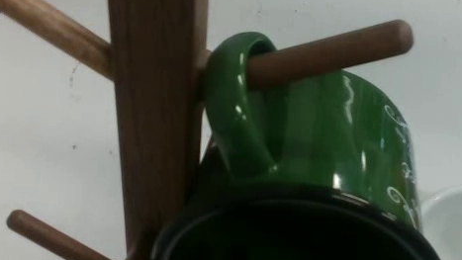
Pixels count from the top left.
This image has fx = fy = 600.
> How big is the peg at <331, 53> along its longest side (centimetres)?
5
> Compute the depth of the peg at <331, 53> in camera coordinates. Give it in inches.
6
